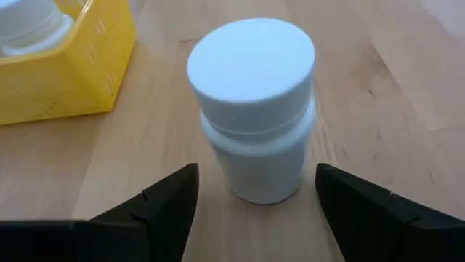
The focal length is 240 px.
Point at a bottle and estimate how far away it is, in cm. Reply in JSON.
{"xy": [251, 62], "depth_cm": 6.5}
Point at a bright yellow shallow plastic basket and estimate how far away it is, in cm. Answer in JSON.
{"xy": [60, 83], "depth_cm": 13.1}
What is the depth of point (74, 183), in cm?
13.6
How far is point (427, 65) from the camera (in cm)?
14.4
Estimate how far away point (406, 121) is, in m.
0.125
